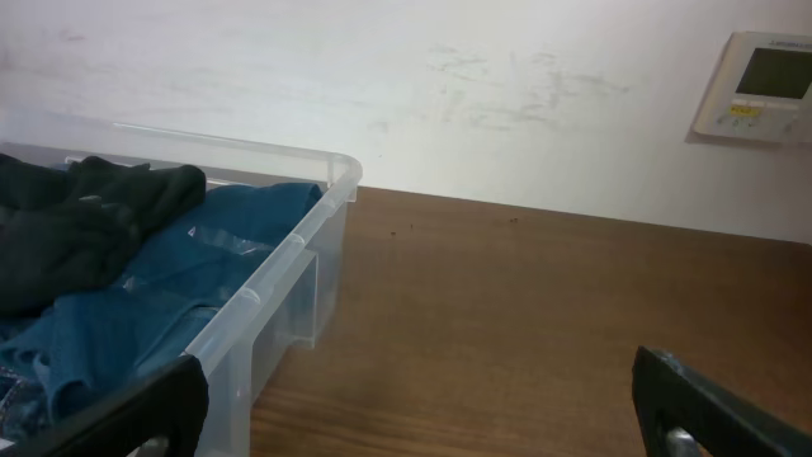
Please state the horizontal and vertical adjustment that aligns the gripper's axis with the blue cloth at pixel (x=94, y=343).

5.7 in to the left, then 2.3 in down

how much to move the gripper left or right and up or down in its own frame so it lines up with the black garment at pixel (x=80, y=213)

7.7 in to the left, then 1.0 in down

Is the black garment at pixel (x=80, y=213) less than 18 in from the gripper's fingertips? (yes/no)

Yes

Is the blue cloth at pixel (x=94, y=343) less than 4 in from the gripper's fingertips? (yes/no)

No

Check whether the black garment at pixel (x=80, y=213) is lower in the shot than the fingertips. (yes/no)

No

